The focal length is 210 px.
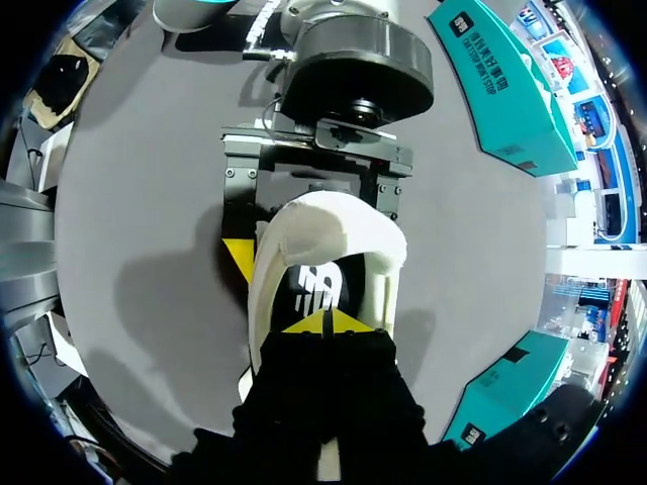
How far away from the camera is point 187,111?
6.00 inches

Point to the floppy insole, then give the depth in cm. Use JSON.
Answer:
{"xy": [319, 282], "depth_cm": 14.0}

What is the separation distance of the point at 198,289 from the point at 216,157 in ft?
0.382

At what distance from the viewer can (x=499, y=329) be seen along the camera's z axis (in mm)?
268

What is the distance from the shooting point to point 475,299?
0.793 feet

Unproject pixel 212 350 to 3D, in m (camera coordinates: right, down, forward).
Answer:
(-0.107, 0.109, 0.156)

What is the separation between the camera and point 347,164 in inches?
7.65

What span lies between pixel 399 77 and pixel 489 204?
0.290 meters

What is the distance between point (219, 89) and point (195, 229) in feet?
0.469

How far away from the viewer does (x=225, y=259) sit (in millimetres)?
163

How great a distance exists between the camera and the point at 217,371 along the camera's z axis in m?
0.156

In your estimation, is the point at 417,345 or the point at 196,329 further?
the point at 417,345

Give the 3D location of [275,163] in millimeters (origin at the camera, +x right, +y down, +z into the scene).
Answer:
(-46, -61, 177)

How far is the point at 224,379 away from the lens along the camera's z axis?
0.157 meters

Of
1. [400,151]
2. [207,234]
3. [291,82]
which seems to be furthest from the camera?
[207,234]

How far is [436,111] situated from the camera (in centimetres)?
23.1

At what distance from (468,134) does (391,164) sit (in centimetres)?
22.3

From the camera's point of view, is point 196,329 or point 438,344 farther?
point 438,344
